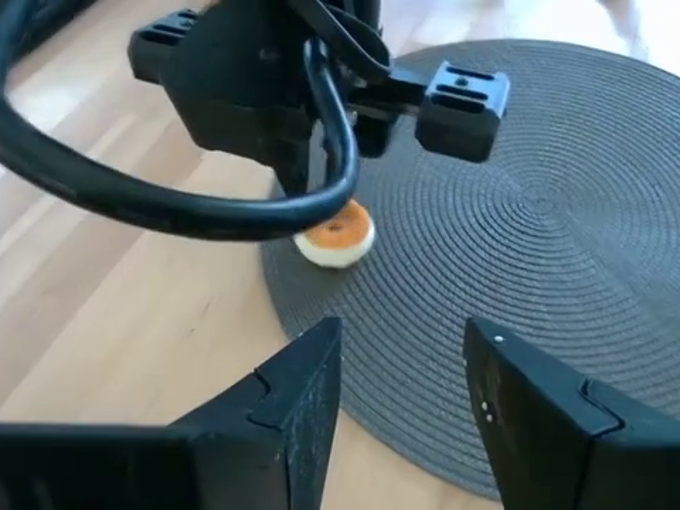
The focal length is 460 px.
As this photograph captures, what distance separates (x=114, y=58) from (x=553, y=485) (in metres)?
0.503

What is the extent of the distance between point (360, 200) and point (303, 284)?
7.7cm

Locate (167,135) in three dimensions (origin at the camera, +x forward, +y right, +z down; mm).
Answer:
(379, -141, -98)

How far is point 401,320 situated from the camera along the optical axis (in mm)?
277

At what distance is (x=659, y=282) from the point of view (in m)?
0.284

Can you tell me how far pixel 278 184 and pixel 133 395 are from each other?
0.172 meters

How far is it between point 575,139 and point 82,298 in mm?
377

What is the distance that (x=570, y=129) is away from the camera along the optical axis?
0.364 metres

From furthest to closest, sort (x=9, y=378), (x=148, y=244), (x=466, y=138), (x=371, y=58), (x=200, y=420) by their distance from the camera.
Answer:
(x=148, y=244) > (x=9, y=378) > (x=466, y=138) > (x=371, y=58) > (x=200, y=420)

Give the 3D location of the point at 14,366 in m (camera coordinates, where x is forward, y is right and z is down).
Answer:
(0.272, -0.193, 0.066)

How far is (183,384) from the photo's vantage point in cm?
26.2

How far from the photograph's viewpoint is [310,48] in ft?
0.547

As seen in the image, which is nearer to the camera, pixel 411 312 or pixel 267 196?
pixel 411 312

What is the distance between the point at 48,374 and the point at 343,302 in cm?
17.8

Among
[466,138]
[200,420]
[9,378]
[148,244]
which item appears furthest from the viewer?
[148,244]

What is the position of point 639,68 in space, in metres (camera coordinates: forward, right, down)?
(0.406, 0.271, -0.168)

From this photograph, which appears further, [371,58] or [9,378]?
[9,378]

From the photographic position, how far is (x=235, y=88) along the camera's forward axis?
0.161 meters

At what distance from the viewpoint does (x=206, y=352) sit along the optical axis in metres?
0.273

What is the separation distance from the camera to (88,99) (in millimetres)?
408

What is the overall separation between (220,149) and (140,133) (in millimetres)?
239

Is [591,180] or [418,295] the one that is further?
[591,180]

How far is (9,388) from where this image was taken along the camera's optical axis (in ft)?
0.869
